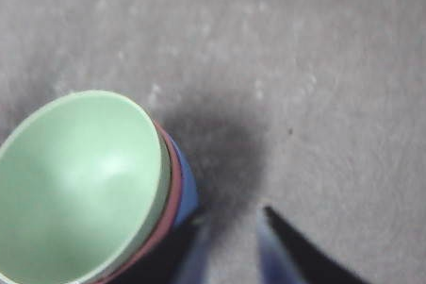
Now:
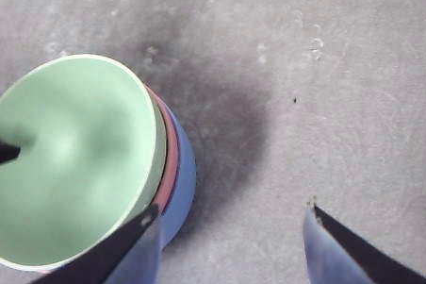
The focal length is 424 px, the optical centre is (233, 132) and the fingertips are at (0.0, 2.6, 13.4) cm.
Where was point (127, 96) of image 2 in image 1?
[134, 129]
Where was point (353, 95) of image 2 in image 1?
[345, 126]
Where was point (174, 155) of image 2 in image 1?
[177, 184]
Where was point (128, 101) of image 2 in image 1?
[135, 134]
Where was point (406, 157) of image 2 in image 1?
[396, 182]
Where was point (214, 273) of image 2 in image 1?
out of view
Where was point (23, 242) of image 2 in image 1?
[31, 266]
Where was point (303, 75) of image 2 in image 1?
[298, 108]
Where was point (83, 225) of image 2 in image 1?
[88, 250]
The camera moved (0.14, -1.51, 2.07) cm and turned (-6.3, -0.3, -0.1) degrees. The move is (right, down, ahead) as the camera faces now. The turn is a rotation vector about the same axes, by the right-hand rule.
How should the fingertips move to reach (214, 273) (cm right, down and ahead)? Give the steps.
Same point in image 1: out of view, so can't triangulate
Depth by eye ≈ 33.0 cm
Right of the camera = (x - centre x) × depth / focal length = (214 - 233) × 33.0 / 424 = -1.5 cm
Down from the camera = (y - centre y) × depth / focal length = (273 - 132) × 33.0 / 424 = 11.0 cm
From the fingertips = (right, down, depth) - fingertips = (-1.5, 11.0, 33.0) - (0.0, 2.6, 13.4) = (-1.5, 8.4, 19.6) cm
Between the fingers? no
